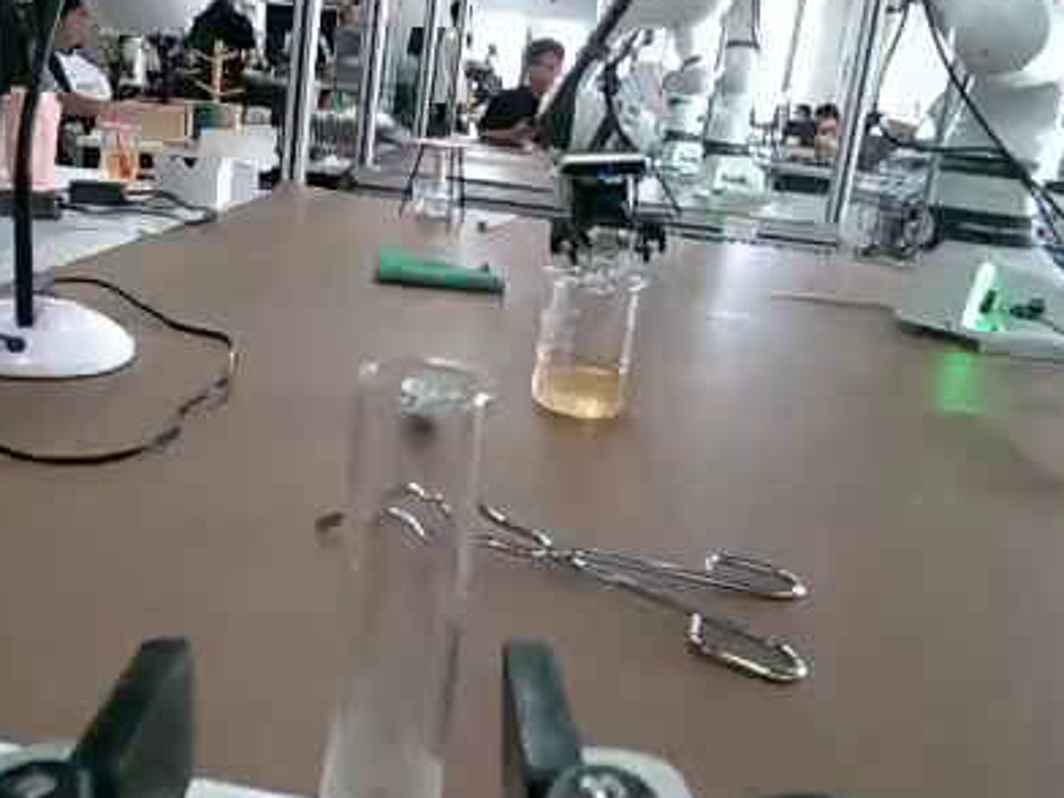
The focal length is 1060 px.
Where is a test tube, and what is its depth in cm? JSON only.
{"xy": [411, 506], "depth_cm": 13.0}
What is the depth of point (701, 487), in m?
0.64
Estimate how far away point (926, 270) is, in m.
1.25
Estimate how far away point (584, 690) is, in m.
0.40
